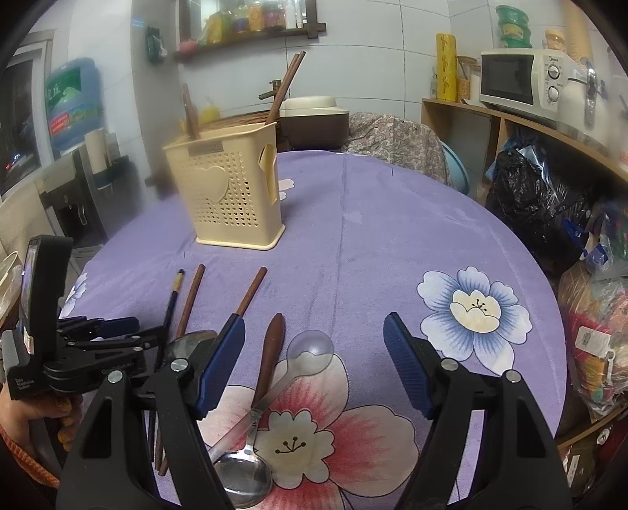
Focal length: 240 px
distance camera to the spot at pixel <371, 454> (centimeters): 12
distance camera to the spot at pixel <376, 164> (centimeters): 53
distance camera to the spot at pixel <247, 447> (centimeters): 13
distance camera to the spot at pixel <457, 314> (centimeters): 21
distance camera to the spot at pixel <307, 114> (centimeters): 65
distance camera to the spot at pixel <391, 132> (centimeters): 69
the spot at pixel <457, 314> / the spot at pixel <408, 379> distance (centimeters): 16
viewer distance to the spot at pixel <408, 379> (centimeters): 8
